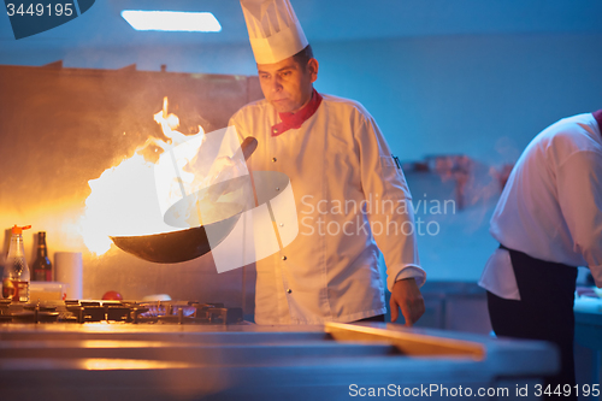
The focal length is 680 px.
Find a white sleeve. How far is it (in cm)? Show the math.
Pixel: (388, 204)
Edges: (365, 116), (419, 285)
Size in the image = sqrt((419 - 365)^2 + (285 - 116)^2) = 177 px
Physical size ≈ 55.4 cm
Distance = focal length * physical size / size in the image = 680 * 55.4 / 177 = 212.8 cm
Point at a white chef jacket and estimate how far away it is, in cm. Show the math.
Pixel: (331, 216)
Edges: (324, 95), (343, 319)
Size in the image = sqrt((343 - 324)^2 + (319 - 95)^2) = 225 px
Physical size ≈ 71.4 cm
Distance = focal length * physical size / size in the image = 680 * 71.4 / 225 = 215.8 cm
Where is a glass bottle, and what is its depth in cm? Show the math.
Pixel: (41, 261)
Edges: (41, 231), (41, 281)
Size in the image = 281 - 231 = 50 px
Physical size ≈ 19.1 cm
Distance = focal length * physical size / size in the image = 680 * 19.1 / 50 = 259.8 cm
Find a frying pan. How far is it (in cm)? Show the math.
Pixel: (188, 236)
Edges: (143, 259), (257, 146)
Size in the image = sqrt((257 - 143)^2 + (259 - 146)^2) = 161 px
Physical size ≈ 45.6 cm
Distance = focal length * physical size / size in the image = 680 * 45.6 / 161 = 192.6 cm
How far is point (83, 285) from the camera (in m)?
2.641
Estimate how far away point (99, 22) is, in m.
2.933
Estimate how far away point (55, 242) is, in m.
2.657
